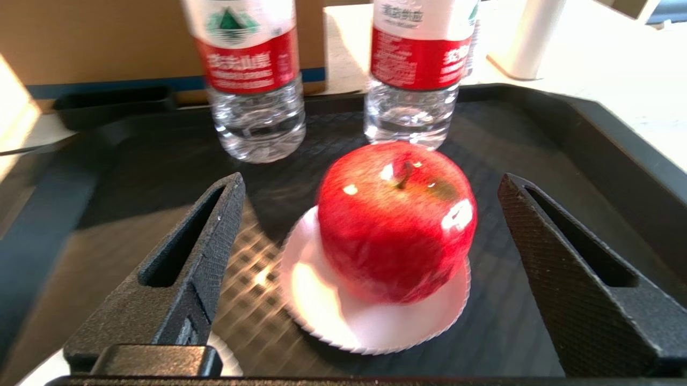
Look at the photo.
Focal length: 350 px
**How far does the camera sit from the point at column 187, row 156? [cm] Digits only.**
30.8

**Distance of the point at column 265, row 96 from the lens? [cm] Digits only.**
26.8

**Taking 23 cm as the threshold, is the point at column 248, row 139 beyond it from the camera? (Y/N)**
Y.

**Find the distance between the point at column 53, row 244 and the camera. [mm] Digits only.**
236

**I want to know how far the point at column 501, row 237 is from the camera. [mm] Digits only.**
252

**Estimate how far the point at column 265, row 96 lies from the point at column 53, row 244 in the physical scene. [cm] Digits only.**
17.9

